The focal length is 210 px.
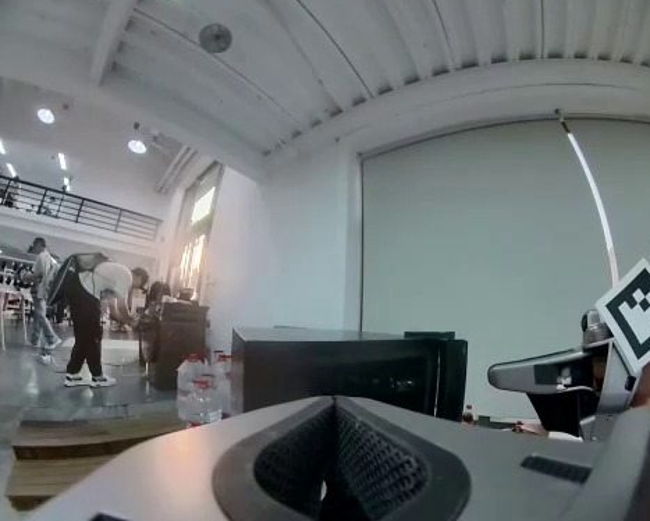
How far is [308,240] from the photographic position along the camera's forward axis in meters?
1.96

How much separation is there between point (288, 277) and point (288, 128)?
5.569ft

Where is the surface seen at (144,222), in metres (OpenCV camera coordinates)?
(-5.662, -1.387, 5.602)

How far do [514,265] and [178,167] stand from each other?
8.17 m

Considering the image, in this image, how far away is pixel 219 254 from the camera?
9.876 feet

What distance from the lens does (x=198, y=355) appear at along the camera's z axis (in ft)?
5.46

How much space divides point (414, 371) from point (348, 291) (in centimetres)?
123.9

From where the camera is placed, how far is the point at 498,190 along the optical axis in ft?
4.37

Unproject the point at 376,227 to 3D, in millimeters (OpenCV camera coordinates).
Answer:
(455, -297, 1862)

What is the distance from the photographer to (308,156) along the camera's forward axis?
2.33 m

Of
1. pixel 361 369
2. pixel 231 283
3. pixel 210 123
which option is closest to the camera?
pixel 361 369

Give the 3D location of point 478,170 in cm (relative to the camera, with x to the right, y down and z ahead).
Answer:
(122.2, -77.3, 145.9)

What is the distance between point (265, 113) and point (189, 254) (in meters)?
4.17

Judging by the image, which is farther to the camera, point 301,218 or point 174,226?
point 174,226

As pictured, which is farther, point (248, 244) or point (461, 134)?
point (248, 244)

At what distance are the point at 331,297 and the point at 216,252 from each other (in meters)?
2.29

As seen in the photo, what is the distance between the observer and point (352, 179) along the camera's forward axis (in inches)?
77.44

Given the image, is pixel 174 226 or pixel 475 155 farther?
pixel 174 226

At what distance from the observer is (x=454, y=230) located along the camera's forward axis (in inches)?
57.78

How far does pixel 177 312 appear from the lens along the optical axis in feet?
6.41

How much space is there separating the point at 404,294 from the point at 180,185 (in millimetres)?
8222

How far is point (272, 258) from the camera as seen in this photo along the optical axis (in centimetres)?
221.5

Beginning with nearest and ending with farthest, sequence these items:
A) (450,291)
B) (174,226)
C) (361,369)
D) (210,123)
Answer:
(361,369), (450,291), (210,123), (174,226)
